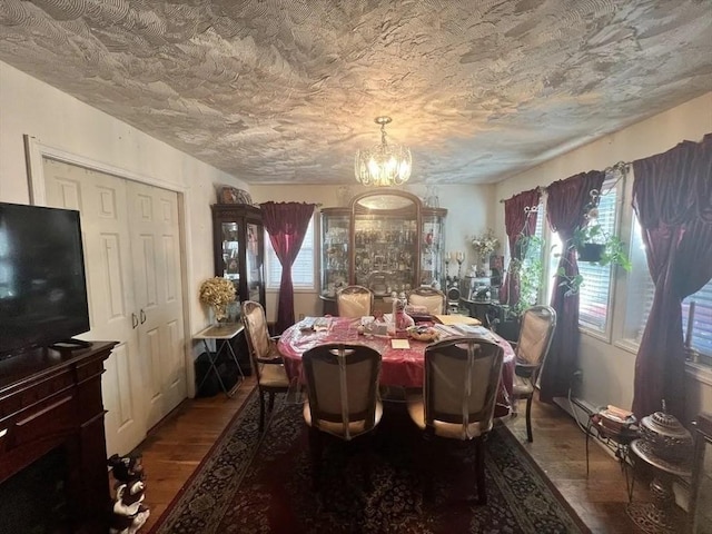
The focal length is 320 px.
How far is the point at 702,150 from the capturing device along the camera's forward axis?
1.77m

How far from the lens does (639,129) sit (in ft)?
7.57

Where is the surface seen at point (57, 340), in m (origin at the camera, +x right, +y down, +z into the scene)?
(-1.38, 0.34, 1.49)

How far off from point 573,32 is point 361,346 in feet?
5.68

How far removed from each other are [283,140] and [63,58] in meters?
1.48

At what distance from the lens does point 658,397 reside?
1977mm

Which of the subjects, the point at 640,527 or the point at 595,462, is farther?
the point at 595,462

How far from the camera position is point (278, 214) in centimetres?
462

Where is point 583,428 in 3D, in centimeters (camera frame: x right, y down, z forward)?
(184, 131, 261)

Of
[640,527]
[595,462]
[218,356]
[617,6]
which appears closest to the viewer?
[617,6]

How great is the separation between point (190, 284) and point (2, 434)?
2073mm

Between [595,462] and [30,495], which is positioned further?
[595,462]

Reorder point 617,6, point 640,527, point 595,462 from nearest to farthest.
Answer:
point 617,6
point 640,527
point 595,462

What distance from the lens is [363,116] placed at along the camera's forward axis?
221 cm

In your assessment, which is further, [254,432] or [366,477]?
[254,432]

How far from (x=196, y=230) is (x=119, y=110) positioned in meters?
1.37

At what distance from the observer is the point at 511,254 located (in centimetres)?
411

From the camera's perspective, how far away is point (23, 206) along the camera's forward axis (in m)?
1.38

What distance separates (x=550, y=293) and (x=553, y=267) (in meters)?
0.27

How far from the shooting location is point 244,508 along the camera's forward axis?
1.88m

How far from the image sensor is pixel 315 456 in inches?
79.6

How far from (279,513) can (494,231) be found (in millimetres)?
4304

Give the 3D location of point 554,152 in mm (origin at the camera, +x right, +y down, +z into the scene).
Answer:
(1933, -1110, 3135)
